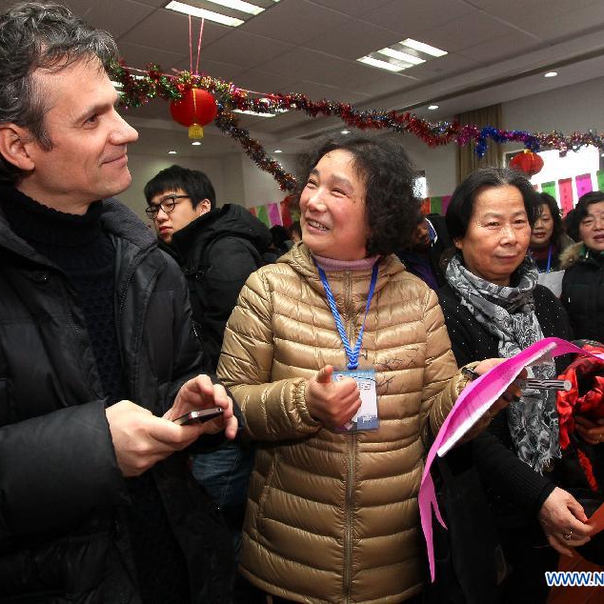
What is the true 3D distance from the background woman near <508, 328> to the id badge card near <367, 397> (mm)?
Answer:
402 mm
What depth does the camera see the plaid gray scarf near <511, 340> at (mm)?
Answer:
1280 mm
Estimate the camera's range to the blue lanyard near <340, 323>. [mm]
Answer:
1142 mm
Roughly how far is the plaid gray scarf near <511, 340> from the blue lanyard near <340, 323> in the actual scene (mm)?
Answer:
401 mm
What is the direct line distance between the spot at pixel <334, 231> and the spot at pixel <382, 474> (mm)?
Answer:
463 mm
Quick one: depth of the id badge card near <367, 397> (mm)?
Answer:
1092 mm
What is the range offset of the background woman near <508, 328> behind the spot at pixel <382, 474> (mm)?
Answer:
180 mm
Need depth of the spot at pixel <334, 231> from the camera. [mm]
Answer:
1180 mm
